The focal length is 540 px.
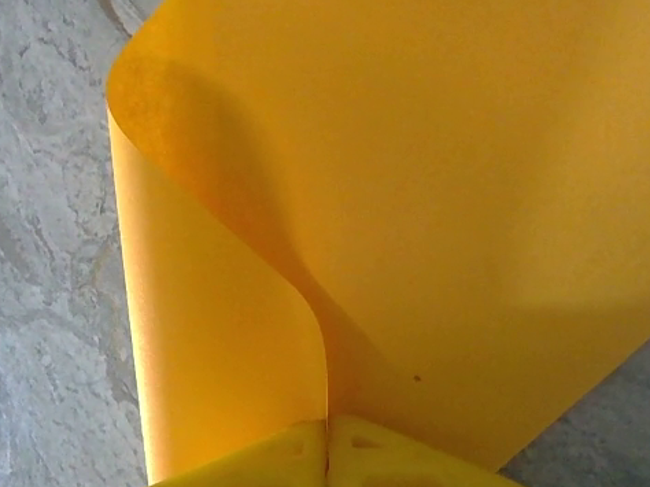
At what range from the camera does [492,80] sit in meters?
0.08

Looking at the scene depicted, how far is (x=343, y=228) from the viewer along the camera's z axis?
0.09 metres

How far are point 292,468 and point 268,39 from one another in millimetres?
69

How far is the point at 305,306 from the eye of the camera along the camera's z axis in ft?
0.30

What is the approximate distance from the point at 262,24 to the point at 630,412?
0.280 ft

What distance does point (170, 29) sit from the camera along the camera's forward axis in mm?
100

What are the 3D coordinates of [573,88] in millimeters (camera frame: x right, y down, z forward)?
(35, -22, 74)

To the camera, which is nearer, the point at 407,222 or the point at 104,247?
the point at 407,222

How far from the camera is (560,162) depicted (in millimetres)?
76

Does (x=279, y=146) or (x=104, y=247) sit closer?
(x=279, y=146)

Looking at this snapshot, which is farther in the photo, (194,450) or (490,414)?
(194,450)

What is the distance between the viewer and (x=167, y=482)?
2.71 inches

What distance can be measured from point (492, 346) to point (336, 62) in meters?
0.05

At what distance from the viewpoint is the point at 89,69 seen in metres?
0.11

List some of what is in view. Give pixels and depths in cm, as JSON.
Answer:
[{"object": "paper", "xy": [471, 146], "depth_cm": 8.0}]

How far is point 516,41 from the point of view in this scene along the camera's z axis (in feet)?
0.25

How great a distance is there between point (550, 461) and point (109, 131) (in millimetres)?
101

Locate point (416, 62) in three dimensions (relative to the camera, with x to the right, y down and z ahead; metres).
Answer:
(0.014, -0.028, 0.083)
